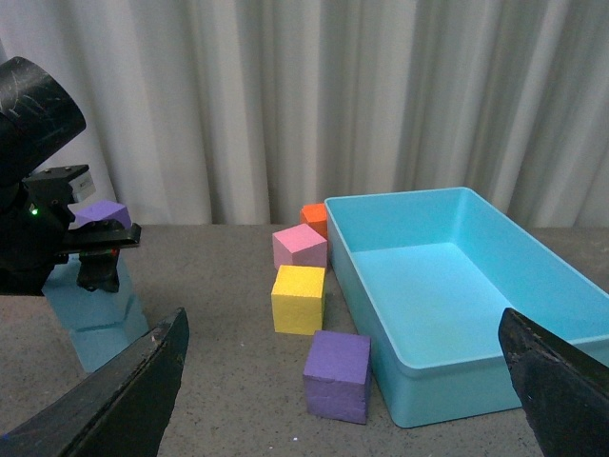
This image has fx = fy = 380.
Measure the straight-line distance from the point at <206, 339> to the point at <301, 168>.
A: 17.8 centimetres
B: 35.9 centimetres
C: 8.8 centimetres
B

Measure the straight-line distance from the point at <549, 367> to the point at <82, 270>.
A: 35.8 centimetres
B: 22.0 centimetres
A

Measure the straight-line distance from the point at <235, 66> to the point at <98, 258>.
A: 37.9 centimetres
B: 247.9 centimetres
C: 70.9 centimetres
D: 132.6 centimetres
A

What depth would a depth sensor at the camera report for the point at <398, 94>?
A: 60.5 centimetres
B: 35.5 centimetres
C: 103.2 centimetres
A

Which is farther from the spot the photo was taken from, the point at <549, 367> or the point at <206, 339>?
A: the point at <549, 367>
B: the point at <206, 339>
B

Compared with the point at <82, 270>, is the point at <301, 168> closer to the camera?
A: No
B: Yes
A

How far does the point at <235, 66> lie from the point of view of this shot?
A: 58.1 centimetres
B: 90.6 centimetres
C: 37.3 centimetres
A

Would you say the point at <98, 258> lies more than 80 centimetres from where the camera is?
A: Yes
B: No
B

